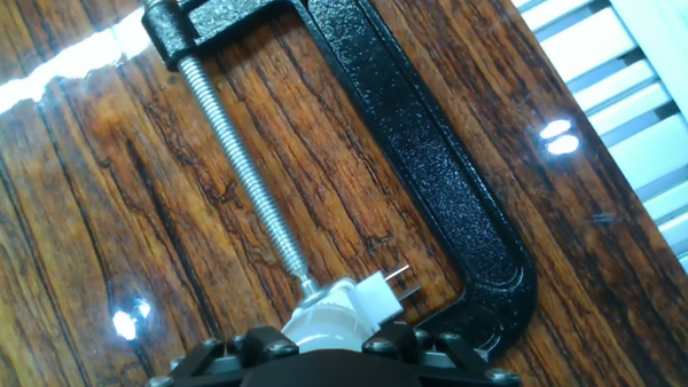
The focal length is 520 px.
Camera distance of the white socket block at pixel column 374, row 295 in cm? Answer in a sentence.
The picture puts the white socket block at pixel column 374, row 295 at a depth of 31.8 cm.
Need depth of the wooden table at pixel column 107, row 216 from the camera. Use cm. Answer in a sentence.
The wooden table at pixel column 107, row 216 lies at roughly 35.6 cm from the camera.
The black C-clamp at pixel column 430, row 159 is less than 50 cm from camera, true?
Yes
